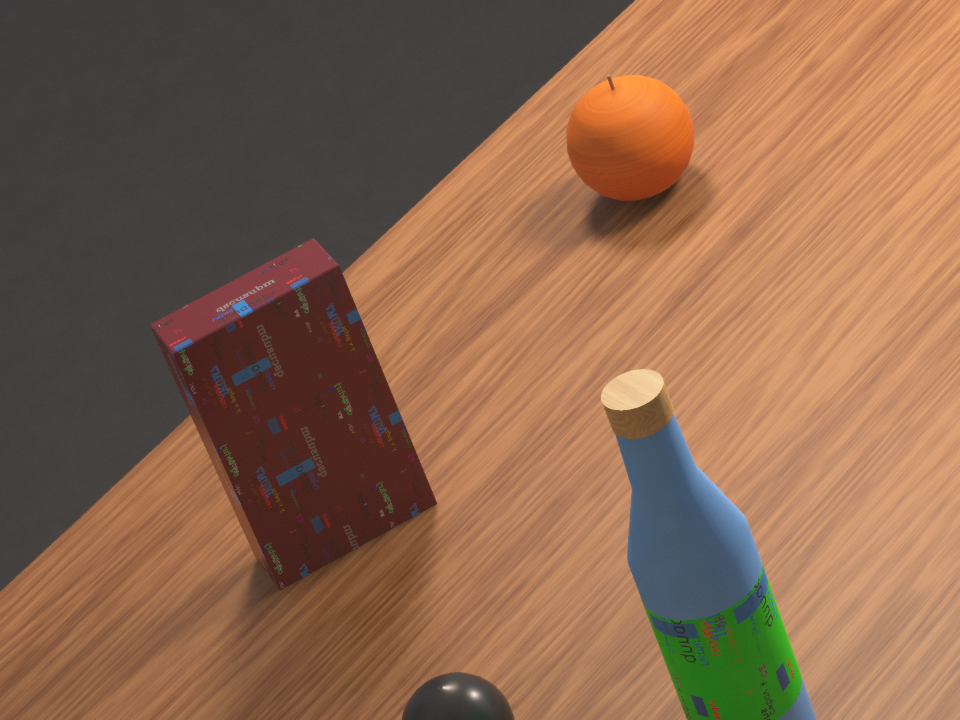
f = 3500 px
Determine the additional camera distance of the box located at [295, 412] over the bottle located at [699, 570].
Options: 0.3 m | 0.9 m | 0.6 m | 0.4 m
0.3 m
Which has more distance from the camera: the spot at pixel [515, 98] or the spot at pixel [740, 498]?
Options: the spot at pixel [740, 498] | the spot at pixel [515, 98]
the spot at pixel [515, 98]
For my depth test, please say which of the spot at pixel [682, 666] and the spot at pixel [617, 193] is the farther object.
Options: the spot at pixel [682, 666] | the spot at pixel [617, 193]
the spot at pixel [617, 193]
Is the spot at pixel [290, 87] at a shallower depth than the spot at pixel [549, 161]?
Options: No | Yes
No
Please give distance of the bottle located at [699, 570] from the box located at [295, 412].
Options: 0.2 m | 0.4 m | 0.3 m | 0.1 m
0.4 m
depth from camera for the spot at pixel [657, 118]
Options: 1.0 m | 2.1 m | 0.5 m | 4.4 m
2.1 m
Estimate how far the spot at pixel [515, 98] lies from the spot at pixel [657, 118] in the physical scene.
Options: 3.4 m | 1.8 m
1.8 m
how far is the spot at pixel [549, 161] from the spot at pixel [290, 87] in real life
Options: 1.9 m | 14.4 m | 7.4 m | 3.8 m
1.9 m
